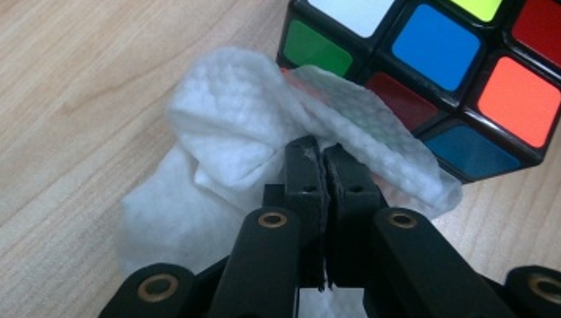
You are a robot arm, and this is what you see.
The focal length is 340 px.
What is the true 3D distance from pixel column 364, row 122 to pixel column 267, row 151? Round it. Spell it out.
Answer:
Three centimetres.
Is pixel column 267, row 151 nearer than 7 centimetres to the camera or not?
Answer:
No.
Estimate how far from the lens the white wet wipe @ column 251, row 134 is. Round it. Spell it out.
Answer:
Nine centimetres.
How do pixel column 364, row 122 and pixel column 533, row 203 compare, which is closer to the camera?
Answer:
Pixel column 364, row 122.
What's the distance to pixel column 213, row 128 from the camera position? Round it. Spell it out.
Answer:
Nine centimetres.
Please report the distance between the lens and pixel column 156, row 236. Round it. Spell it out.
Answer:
Nine centimetres.
